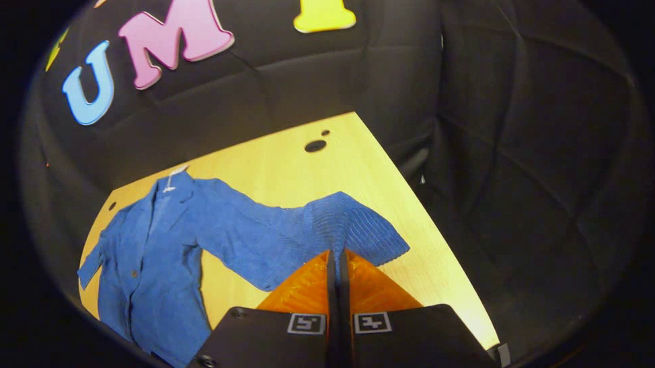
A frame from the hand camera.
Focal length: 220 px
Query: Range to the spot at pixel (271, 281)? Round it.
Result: 24 cm
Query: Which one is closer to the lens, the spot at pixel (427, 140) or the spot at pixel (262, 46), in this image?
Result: The spot at pixel (262, 46)
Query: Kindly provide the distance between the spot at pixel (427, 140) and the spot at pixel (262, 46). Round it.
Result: 69 cm
